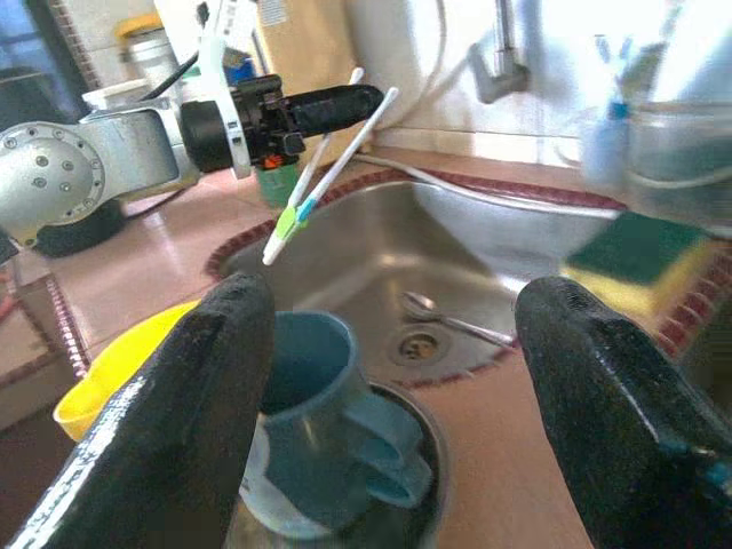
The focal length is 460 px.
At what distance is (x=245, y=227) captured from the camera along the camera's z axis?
0.649 metres

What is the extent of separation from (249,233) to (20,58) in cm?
86.9

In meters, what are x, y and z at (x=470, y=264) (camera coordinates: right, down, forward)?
(0.149, -0.008, 0.662)

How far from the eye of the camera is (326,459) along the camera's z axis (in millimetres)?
197

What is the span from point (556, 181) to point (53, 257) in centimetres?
74.5

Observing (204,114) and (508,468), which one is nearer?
(508,468)

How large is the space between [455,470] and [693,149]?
0.314 metres

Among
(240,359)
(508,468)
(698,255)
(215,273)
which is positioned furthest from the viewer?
(215,273)

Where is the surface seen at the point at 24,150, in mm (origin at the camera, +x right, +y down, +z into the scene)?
(-193, -68, 259)

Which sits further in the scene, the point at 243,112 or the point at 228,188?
the point at 228,188

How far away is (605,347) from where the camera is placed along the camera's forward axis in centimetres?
6.9

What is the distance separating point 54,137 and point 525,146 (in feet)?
1.738

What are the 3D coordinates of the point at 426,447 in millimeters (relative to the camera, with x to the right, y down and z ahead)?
(30, 91, 235)

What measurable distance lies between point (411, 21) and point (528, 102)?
0.713ft

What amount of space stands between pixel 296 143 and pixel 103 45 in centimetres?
98.4

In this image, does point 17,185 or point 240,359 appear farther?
point 17,185

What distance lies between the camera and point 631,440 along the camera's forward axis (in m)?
0.061

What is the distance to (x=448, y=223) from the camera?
0.660 meters

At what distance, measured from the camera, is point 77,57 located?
1009mm

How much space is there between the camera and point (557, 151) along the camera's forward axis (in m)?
0.577

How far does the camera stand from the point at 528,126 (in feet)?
1.948

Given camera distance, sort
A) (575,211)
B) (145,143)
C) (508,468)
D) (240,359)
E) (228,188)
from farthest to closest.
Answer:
(228,188)
(575,211)
(145,143)
(508,468)
(240,359)

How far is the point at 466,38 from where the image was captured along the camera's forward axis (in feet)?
1.981
